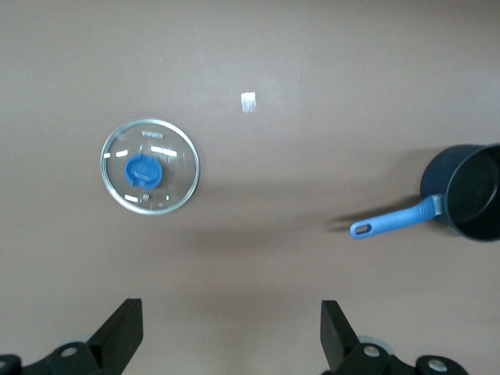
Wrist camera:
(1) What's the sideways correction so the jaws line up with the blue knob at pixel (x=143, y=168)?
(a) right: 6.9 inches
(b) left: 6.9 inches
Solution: b
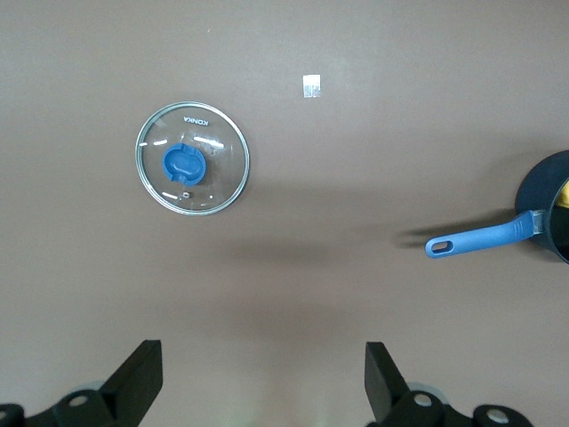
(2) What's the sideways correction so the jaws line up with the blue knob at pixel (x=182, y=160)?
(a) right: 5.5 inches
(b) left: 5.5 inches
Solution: b
